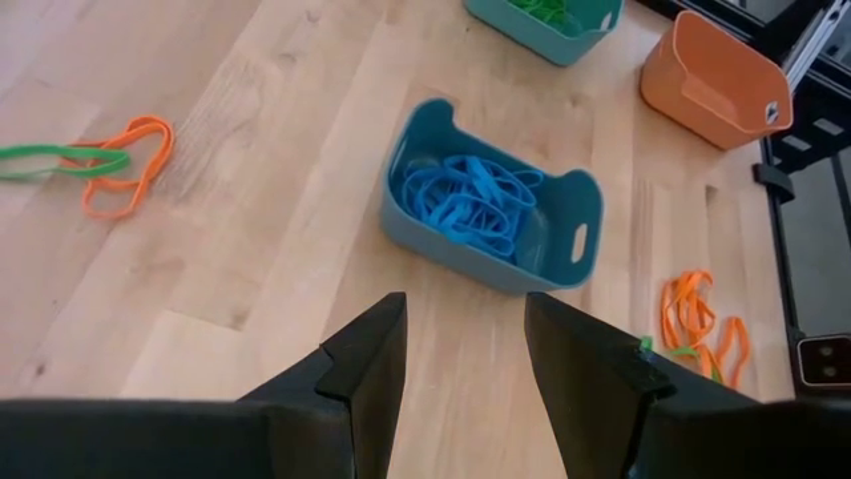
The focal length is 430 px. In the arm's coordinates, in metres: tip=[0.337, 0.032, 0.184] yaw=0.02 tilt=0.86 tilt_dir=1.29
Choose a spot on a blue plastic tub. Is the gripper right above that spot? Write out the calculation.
Blue plastic tub: pixel (563, 204)
Spot straight below the gripper: (348, 400)
Gap right in the picture ≈ 0.153 m
Gap up in the picture ≈ 0.151 m
Picture right, in the arm's axes = (cos(yaw), sin(yaw)) = (cos(0.02), sin(0.02)) = (1.000, 0.020)
Picture up, in the arm's axes = (-sin(yaw), cos(yaw)) = (-0.020, 1.000)
Move = gap right × picture right + gap up × picture up = 0.153 × (1.000, 0.020) + 0.151 × (-0.020, 1.000) = (0.150, 0.154) m
Goal = tip + move = (0.337, 0.032) + (0.150, 0.154) = (0.487, 0.186) m
Distance to move = √(0.150² + 0.154²) = 0.215 m
Lined up (within 0.02 m)? 0.215 ≥ 0.02, so no
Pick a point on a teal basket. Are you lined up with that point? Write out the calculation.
Teal basket: pixel (563, 44)
Spot straight below the gripper: (348, 400)
Gap right in the picture ≈ 0.175 m
Gap up in the picture ≈ 0.331 m
Picture right, in the arm's axes = (cos(yaw), sin(yaw)) = (cos(0.02), sin(0.02)) = (1.000, 0.020)
Picture up, in the arm's axes = (-sin(yaw), cos(yaw)) = (-0.020, 1.000)
Move = gap right × picture right + gap up × picture up = 0.175 × (1.000, 0.020) + 0.331 × (-0.020, 1.000) = (0.168, 0.335) m
Goal = tip + move = (0.337, 0.032) + (0.168, 0.335) = (0.505, 0.367) m
Distance to move = √(0.168² + 0.335²) = 0.375 m
Lined up (within 0.02 m)? 0.375 ≥ 0.02, so no
